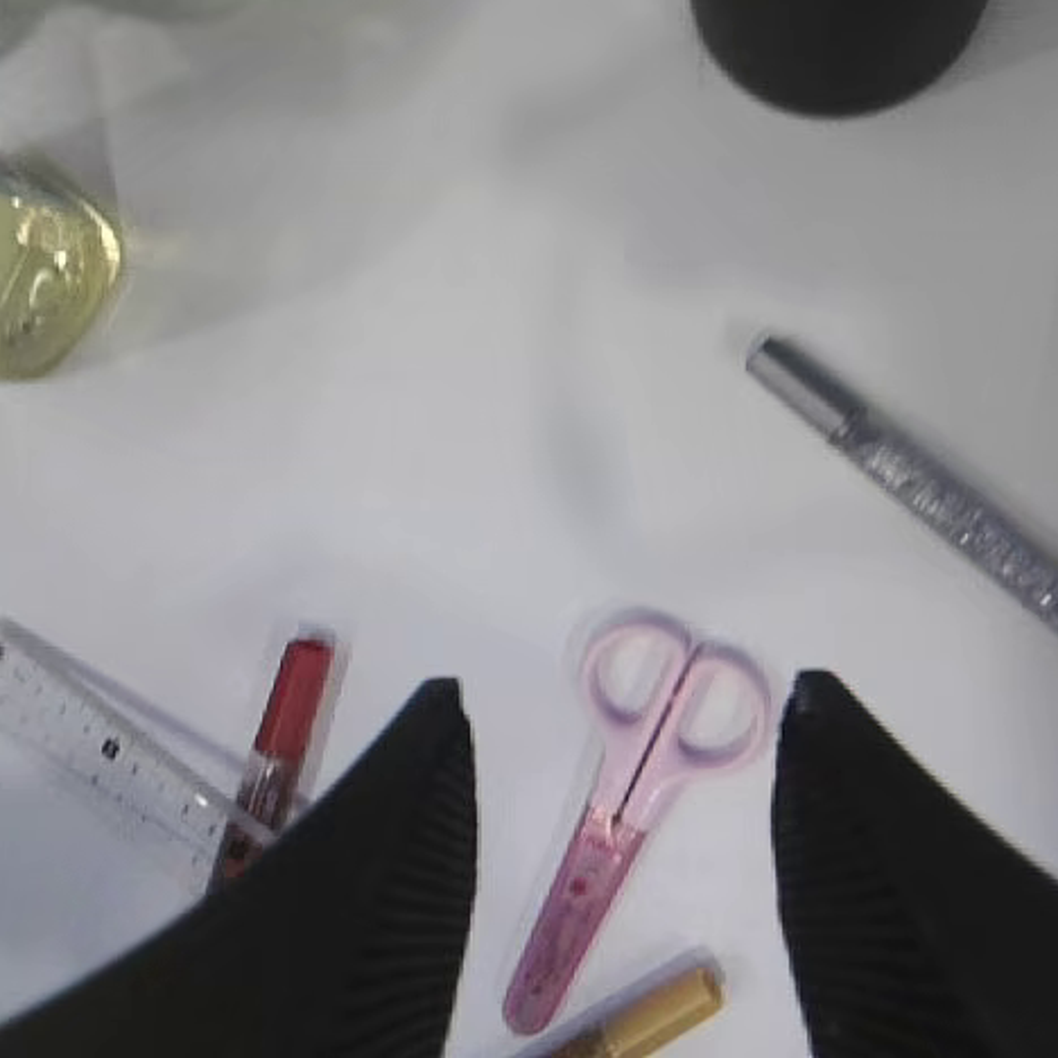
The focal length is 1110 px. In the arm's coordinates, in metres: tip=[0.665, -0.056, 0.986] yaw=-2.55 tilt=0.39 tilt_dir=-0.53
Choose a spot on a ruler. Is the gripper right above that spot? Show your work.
Ruler: at (100, 749)
Where the gripper would land: (723, 513)
Gap right in the image ≈ -0.183 m
Gap up in the image ≈ -0.073 m
Image right, in the arm's axes = (cos(yaw), sin(yaw)) = (cos(-2.55), sin(-2.55)) = (-0.830, -0.558)
Image up, in the arm's axes = (-sin(yaw), cos(yaw)) = (0.558, -0.830)
Move = gap right × image right + gap up × image up = -0.183 × (-0.830, -0.558) + (-0.073) × (0.558, -0.830) = (0.111, 0.163) m
New position = tip + move = (0.665, -0.056) + (0.111, 0.163) = (0.776, 0.107) m
Distance to move = √(0.111² + 0.163²) = 0.197 m
Lined up (within 0.02 m)? 0.197 ≥ 0.02, so no
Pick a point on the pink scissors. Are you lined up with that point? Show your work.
Pink scissors: at (636, 821)
Where the gripper would land: (723, 513)
Gap right in the image ≈ -0.023 m
Gap up in the image ≈ -0.086 m
Image right, in the arm's axes = (cos(yaw), sin(yaw)) = (cos(-2.55), sin(-2.55)) = (-0.830, -0.558)
Image up, in the arm's axes = (-sin(yaw), cos(yaw)) = (0.558, -0.830)
Move = gap right × image right + gap up × image up = -0.023 × (-0.830, -0.558) + (-0.086) × (0.558, -0.830) = (-0.029, 0.084) m
New position = tip + move = (0.665, -0.056) + (-0.029, 0.084) = (0.636, 0.028) m
Distance to move = √((-0.029)² + 0.084²) = 0.089 m
Lined up (within 0.02 m)? 0.089 ≥ 0.02, so no
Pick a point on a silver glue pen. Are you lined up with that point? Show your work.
Silver glue pen: at (946, 514)
Where the gripper would land: (723, 513)
Gap right in the image ≈ 0.059 m
Gap up in the image ≈ 0.001 m
Image right, in the arm's axes = (cos(yaw), sin(yaw)) = (cos(-2.55), sin(-2.55)) = (-0.830, -0.558)
Image up, in the arm's axes = (-sin(yaw), cos(yaw)) = (0.558, -0.830)
Move = gap right × image right + gap up × image up = 0.059 × (-0.830, -0.558) + 0.001 × (0.558, -0.830) = (-0.048, -0.034) m
New position = tip + move = (0.665, -0.056) + (-0.048, -0.034) = (0.617, -0.090) m
Distance to move = √((-0.048)² + (-0.034)²) = 0.059 m
Lined up (within 0.02 m)? 0.059 ≥ 0.02, so no
